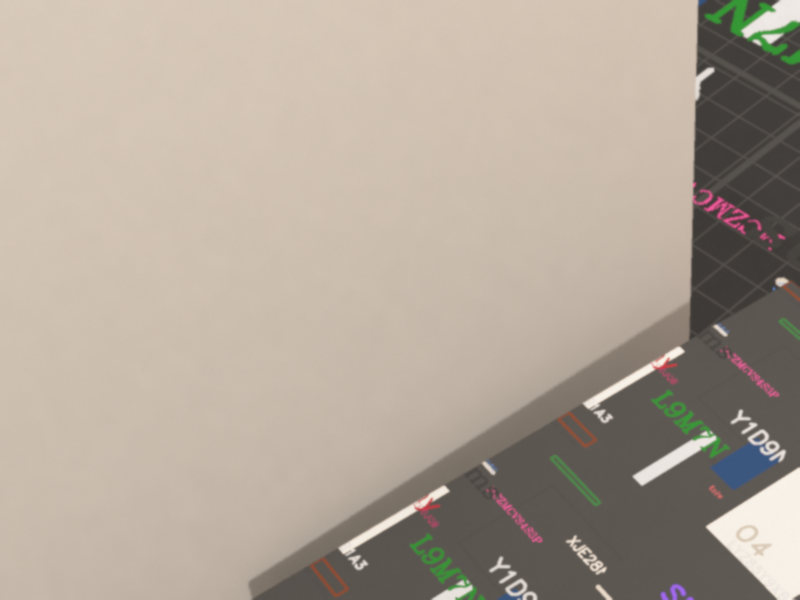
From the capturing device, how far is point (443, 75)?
0.436m

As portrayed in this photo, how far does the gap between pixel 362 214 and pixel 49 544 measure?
101 mm

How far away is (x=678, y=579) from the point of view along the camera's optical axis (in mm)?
477

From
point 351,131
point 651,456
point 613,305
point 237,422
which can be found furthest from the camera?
point 613,305

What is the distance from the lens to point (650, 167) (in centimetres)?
51.0

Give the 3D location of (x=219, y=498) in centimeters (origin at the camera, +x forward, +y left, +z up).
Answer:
(47.0, 4.3, -4.7)

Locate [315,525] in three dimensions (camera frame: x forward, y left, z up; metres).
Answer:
(0.503, 0.021, -0.057)

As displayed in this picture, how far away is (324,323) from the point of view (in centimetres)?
45.9

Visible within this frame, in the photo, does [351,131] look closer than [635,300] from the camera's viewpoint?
Yes

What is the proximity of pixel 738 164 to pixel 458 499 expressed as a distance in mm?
216

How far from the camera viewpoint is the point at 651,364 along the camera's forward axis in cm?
52.3

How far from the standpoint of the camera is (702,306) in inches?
24.58

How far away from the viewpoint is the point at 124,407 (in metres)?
0.430

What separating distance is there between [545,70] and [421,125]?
3.7cm

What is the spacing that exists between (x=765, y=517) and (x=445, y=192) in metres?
0.114

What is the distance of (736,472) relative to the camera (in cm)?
49.7

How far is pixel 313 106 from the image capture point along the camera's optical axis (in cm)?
41.5

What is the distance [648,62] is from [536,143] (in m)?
0.036

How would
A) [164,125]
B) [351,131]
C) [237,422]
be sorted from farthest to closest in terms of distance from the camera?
[237,422] → [351,131] → [164,125]

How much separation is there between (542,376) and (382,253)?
0.301 ft

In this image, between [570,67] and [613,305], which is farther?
[613,305]

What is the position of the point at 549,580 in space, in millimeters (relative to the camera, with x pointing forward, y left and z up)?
(480, -36, -68)
